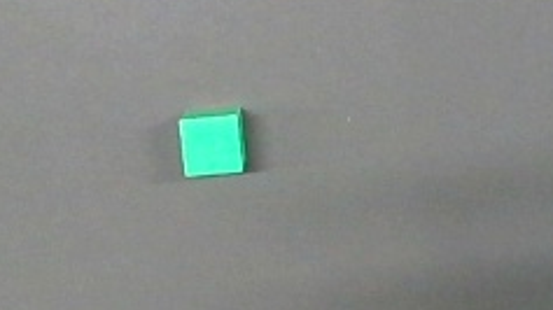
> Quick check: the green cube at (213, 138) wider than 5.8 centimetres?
no
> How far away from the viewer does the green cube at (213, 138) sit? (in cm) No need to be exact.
54
